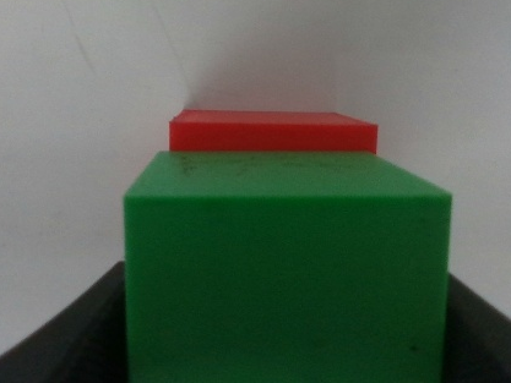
distance from fingertips to the green cube @ (287, 242) ... 36 mm.
